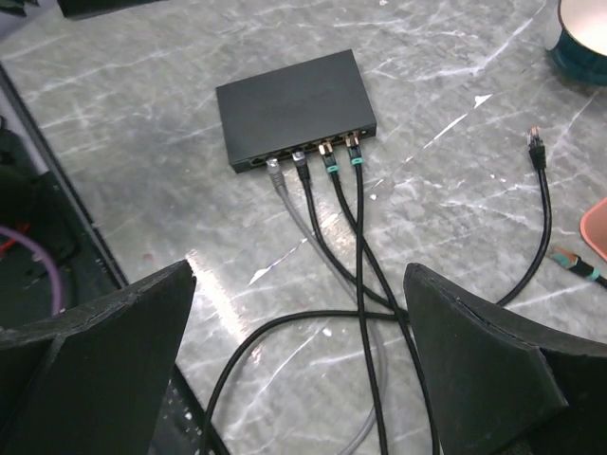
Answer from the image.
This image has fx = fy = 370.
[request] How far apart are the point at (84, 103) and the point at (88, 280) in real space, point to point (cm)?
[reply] approximately 23.0 centimetres
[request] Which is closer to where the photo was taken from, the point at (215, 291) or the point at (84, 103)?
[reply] the point at (215, 291)
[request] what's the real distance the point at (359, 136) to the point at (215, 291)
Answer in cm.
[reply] approximately 21.9 centimetres
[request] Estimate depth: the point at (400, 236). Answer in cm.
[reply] approximately 36.9 centimetres
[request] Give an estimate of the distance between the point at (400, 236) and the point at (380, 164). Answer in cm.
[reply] approximately 8.1 centimetres
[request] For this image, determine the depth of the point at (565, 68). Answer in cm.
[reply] approximately 36.8 centimetres
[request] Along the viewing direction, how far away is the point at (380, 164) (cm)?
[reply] approximately 39.4 centimetres
